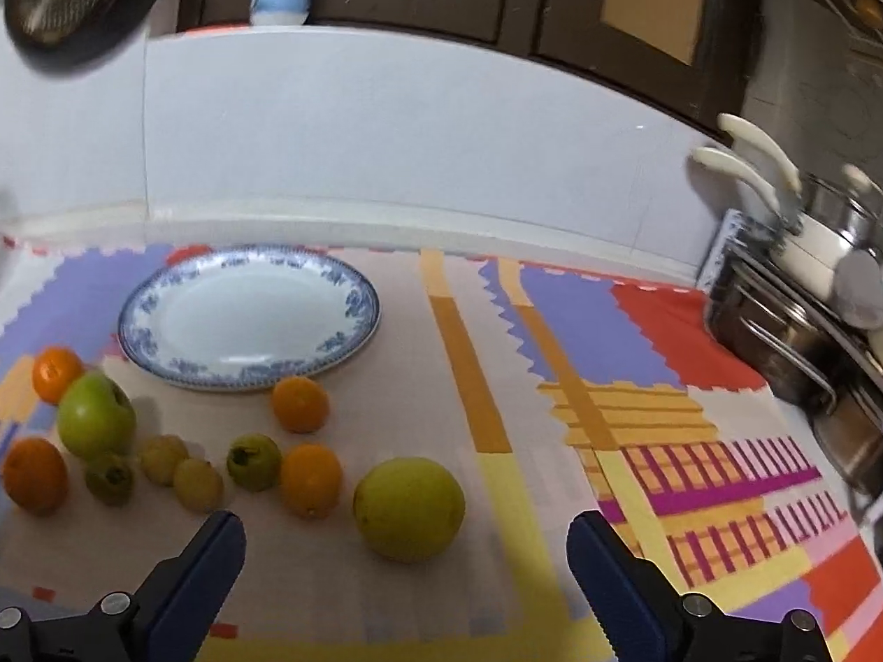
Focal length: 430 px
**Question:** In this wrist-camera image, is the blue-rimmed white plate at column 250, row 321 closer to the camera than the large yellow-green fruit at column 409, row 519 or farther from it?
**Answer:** farther

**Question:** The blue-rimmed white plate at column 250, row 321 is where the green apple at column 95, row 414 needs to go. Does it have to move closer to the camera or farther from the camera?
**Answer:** farther

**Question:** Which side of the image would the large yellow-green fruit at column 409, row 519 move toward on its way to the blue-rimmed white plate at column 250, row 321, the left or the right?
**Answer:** left

